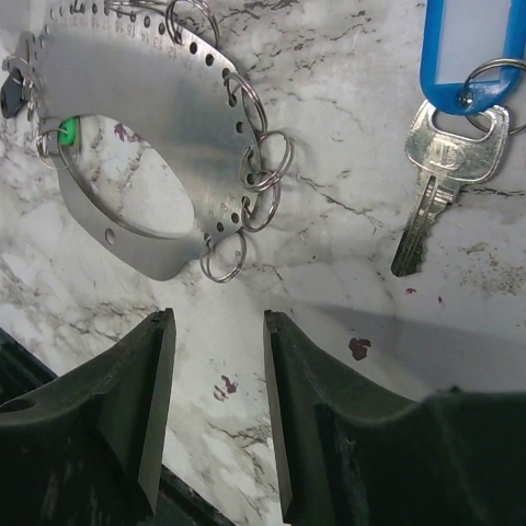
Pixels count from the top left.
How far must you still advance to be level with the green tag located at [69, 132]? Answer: 0.131 m
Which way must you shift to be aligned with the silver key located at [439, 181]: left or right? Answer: right
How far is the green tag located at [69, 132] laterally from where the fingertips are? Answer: left by 0.086 m
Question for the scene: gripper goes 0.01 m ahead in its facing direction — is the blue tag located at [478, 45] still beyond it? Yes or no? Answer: yes
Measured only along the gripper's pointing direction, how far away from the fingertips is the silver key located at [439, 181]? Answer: 0.010 m
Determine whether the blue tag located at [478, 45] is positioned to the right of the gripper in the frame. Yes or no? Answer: yes
